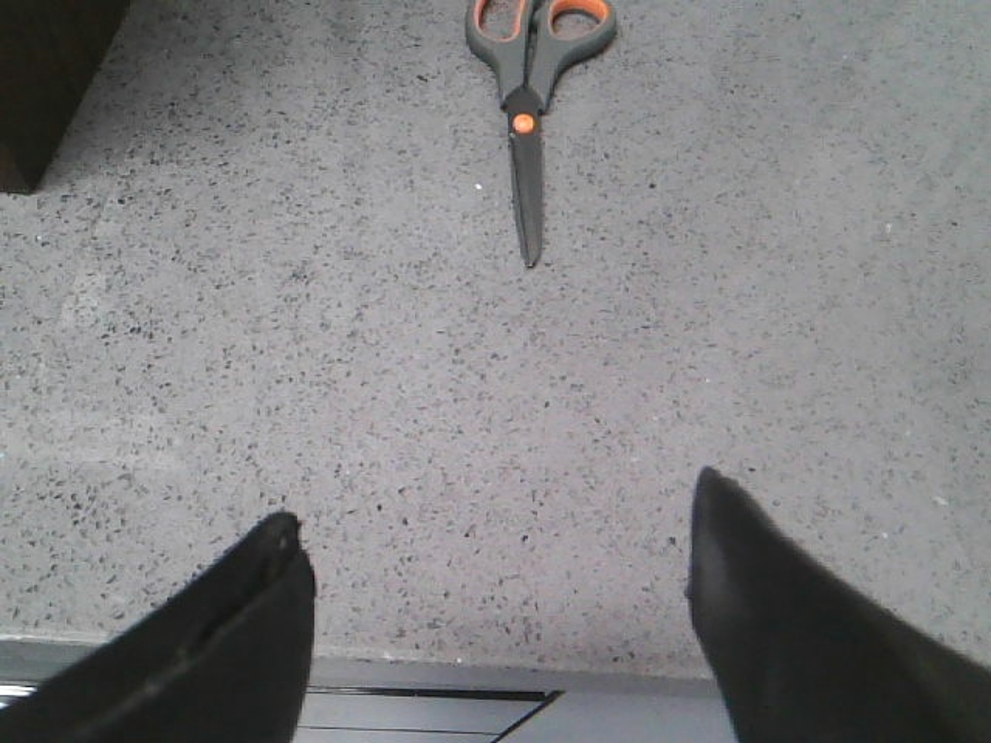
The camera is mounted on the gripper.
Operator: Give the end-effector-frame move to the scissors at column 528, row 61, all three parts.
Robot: Right by 14 mm, up by 74 mm, forward by 323 mm.
